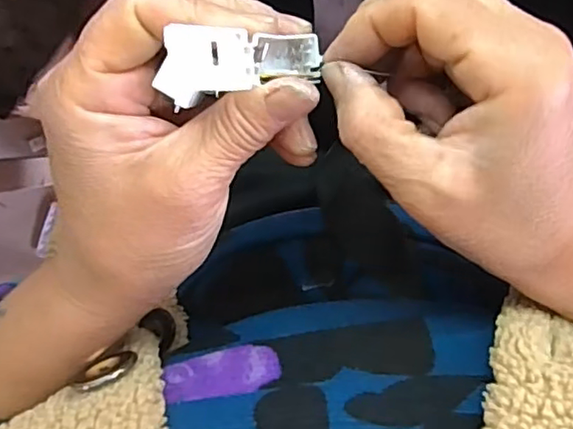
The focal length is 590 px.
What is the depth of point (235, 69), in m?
0.190
